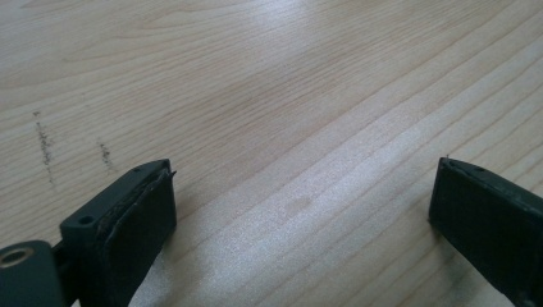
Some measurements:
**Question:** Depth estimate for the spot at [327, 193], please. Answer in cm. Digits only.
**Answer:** 10.2

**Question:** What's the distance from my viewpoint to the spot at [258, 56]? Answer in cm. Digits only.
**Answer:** 13.4

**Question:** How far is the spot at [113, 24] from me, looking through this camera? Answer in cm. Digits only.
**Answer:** 14.8

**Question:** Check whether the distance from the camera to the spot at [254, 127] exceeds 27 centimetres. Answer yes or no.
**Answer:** no

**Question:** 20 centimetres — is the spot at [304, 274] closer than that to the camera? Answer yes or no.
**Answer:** yes

